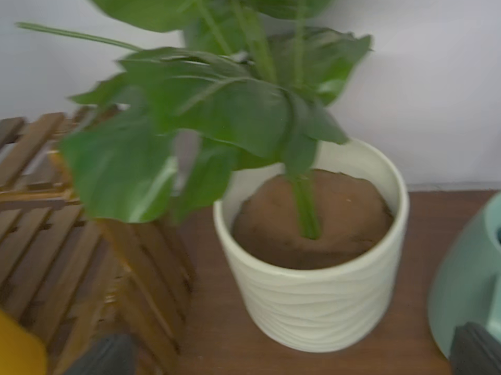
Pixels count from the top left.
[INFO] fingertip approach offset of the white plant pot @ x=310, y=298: 175 mm
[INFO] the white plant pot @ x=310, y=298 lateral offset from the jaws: right: 30 mm
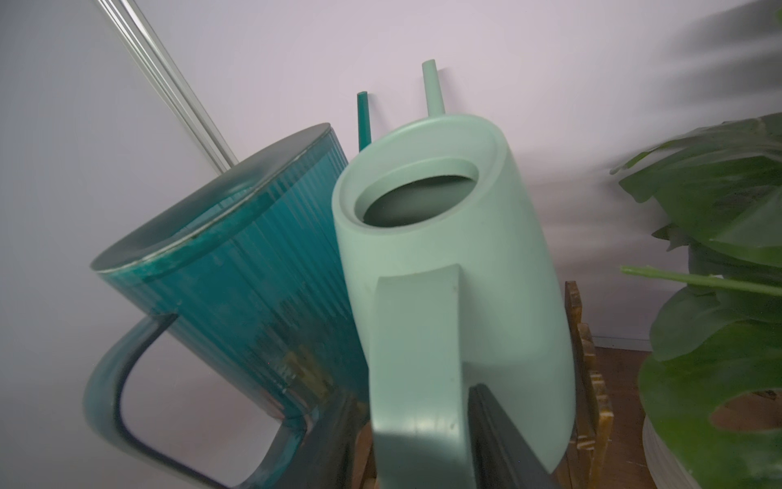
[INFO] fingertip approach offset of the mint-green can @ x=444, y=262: 16 mm
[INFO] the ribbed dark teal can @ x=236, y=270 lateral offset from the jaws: left: 84 mm
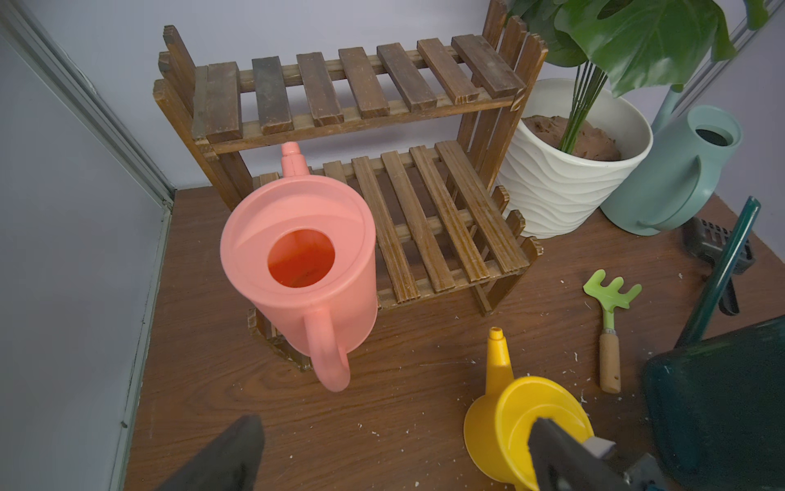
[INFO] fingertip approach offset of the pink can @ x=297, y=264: 104 mm
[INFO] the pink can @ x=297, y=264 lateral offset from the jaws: left: 64 mm
